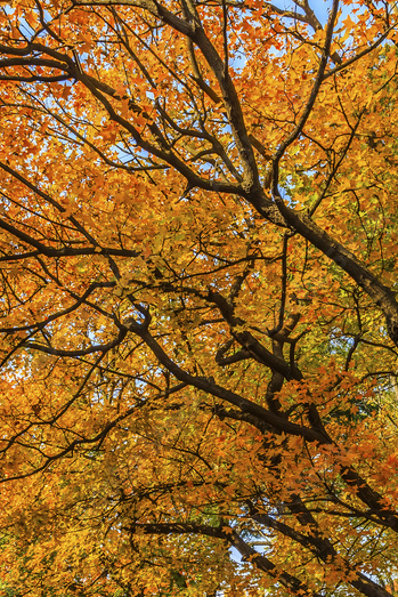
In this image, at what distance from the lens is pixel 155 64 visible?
10.2 meters

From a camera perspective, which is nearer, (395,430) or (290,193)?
(290,193)

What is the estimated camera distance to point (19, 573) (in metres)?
17.3

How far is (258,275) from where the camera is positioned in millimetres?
11006

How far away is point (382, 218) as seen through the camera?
11542 mm

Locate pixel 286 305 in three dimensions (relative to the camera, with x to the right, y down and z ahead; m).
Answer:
(1.04, 0.08, 11.44)

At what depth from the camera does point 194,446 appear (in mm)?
11931

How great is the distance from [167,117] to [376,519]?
4313 mm

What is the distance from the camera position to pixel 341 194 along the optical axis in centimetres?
1112

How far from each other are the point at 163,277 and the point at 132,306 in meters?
0.67

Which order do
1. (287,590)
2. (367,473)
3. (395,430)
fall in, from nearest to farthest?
(367,473), (287,590), (395,430)

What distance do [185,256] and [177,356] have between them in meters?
1.86

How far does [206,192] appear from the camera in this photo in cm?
1036

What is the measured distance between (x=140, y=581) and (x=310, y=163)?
7.59 metres

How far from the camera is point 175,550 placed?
14.1m

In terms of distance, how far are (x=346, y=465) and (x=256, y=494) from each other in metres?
2.07

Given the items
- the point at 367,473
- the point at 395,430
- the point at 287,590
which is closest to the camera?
the point at 367,473

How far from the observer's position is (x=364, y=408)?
46.3 feet

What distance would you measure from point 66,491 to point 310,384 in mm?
4379

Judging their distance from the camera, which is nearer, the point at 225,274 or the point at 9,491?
the point at 225,274

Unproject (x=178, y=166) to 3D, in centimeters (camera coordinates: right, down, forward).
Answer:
(-17, -111, 812)

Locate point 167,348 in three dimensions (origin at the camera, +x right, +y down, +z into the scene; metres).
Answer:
(-0.39, 0.62, 11.86)

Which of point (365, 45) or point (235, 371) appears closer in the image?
point (365, 45)
